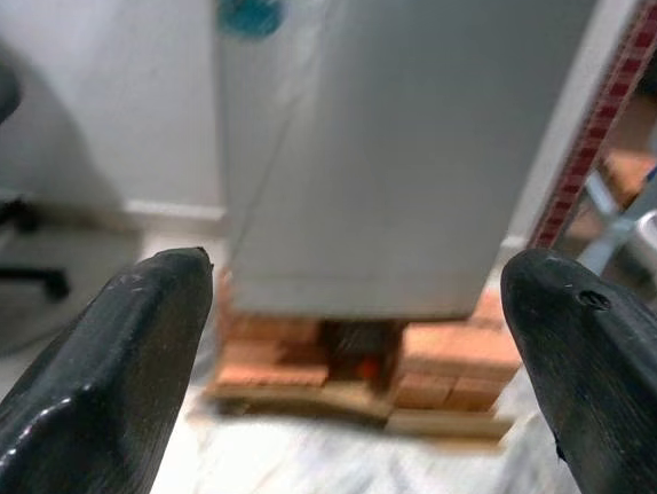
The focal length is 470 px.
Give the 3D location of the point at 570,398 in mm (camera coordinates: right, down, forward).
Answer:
(41, 25, 77)

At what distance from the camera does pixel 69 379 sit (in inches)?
2.26

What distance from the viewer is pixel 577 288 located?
0.078m

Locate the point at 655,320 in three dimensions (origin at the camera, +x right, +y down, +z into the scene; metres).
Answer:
(0.049, 0.011, 0.069)

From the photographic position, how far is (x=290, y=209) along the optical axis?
680mm

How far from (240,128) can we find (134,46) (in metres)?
0.569

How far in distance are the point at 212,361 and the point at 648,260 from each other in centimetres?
84.5

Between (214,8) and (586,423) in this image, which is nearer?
(586,423)

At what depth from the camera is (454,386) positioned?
85.2 cm

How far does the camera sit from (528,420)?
0.942 metres

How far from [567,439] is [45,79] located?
4.079 ft

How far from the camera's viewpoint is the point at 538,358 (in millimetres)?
88

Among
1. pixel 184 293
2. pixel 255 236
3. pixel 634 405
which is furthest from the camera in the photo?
pixel 255 236

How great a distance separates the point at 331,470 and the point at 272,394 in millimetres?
170

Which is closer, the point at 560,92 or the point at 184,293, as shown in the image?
the point at 184,293

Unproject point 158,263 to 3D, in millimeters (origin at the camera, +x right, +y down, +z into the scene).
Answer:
(-31, 3, 84)

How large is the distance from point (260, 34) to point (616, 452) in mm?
540

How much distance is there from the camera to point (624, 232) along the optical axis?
40.00 inches

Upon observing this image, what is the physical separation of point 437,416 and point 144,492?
0.871 m

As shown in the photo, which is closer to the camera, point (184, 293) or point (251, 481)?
point (184, 293)

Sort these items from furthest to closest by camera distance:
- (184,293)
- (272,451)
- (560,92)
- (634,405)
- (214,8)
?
(272,451) > (560,92) > (214,8) > (184,293) > (634,405)

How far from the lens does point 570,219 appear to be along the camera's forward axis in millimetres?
1192

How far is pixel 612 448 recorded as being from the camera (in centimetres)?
6.7
